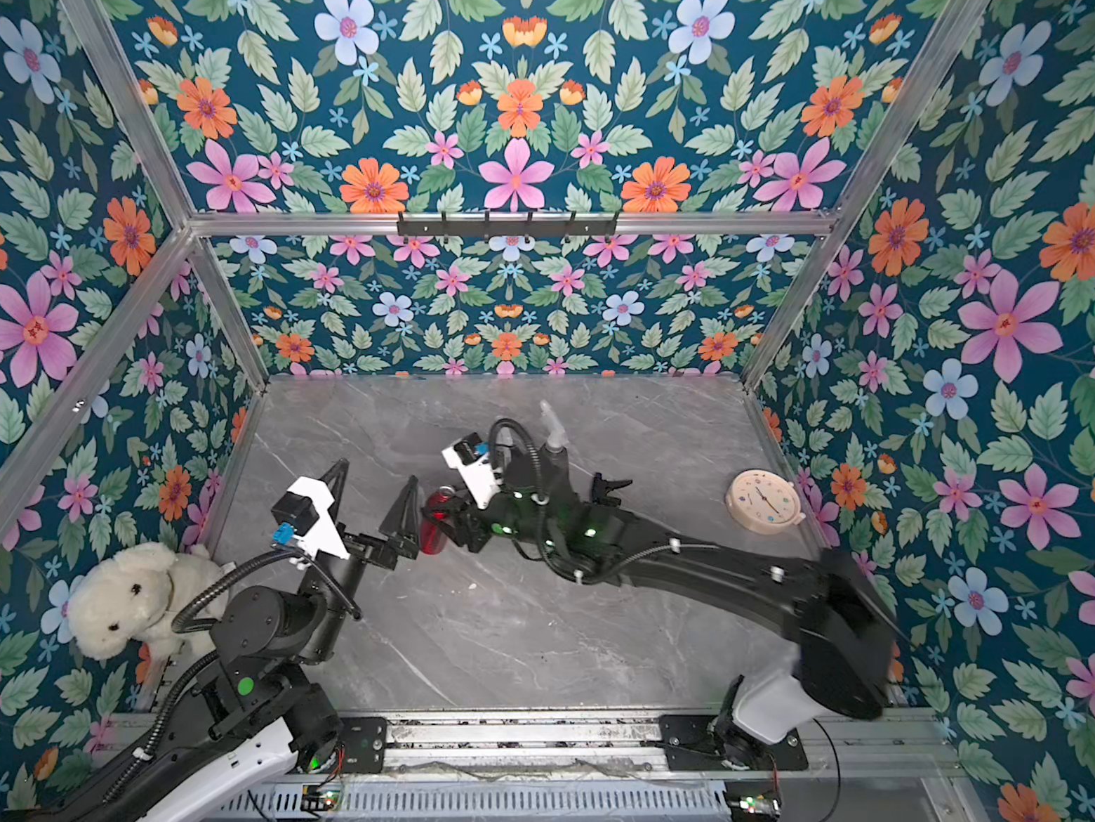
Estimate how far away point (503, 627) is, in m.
0.867
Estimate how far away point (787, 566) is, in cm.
46.8
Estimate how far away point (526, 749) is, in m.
0.761
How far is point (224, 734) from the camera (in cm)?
47.0
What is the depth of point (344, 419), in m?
1.160
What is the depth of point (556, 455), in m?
0.934
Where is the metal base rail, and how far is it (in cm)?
(394, 767), 74.5 cm
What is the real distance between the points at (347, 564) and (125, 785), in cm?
25.9
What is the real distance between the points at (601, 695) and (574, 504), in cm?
39.1
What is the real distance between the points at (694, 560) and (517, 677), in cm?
43.4
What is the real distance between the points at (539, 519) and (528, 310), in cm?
65.9
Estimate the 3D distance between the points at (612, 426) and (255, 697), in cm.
86.9
